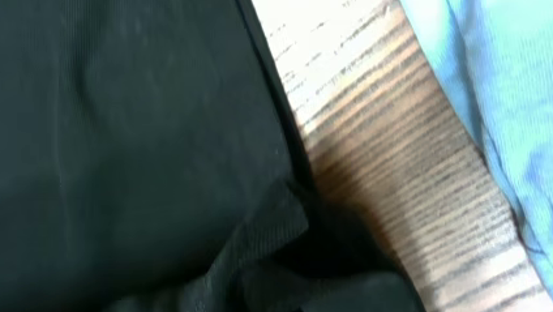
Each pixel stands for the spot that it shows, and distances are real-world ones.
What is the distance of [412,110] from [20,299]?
0.668 ft

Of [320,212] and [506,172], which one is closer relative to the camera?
[506,172]

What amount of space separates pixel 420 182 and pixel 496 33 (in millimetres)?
55

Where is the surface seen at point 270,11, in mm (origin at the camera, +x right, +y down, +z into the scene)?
(-2, -49, 143)

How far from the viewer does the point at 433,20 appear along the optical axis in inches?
4.95

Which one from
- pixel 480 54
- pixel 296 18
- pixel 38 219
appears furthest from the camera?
pixel 38 219

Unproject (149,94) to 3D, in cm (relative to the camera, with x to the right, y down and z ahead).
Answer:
(-4.9, -2.3, 16.0)

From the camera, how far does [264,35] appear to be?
0.146m

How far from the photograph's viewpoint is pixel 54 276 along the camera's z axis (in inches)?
7.71

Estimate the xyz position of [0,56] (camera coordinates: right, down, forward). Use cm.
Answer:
(-11.3, -4.1, 16.8)

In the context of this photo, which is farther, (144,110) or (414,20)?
(144,110)

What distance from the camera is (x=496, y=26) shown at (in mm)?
114

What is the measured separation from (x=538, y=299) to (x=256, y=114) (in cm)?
12.0

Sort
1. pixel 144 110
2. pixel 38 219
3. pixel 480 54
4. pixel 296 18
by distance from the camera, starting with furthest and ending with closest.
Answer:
pixel 38 219 → pixel 144 110 → pixel 296 18 → pixel 480 54

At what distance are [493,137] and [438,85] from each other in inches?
0.94

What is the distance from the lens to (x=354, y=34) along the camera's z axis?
13.9 centimetres

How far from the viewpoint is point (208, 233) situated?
0.172 m

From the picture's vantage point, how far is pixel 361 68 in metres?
0.142

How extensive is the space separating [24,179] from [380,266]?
156 mm

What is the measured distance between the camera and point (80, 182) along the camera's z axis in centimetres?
17.7

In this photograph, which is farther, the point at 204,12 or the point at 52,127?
the point at 52,127

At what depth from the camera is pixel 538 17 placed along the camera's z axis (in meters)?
0.110

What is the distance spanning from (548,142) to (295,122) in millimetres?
78
